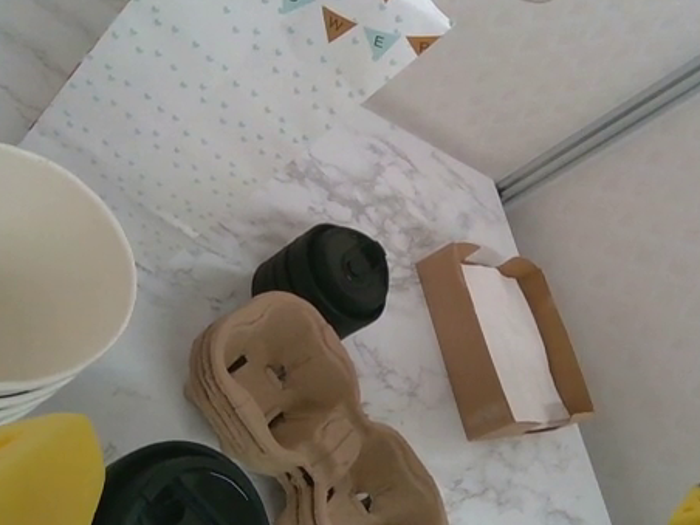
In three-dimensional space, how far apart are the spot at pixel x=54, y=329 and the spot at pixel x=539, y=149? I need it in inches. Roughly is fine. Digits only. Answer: 34
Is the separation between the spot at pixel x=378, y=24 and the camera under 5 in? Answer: no
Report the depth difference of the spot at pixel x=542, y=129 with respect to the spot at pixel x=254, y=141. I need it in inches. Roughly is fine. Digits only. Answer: 23
